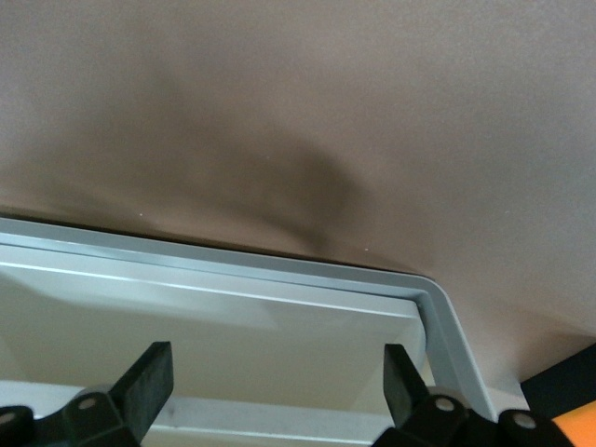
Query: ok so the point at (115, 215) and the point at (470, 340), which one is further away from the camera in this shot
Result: That would be the point at (470, 340).
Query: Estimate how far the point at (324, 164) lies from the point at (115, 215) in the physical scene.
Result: 4.5 in
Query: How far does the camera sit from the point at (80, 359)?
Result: Depth: 9.3 in.
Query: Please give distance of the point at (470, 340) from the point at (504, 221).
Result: It comes to 4.4 in.
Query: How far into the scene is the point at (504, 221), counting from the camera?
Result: It's roughly 7.3 in from the lens.
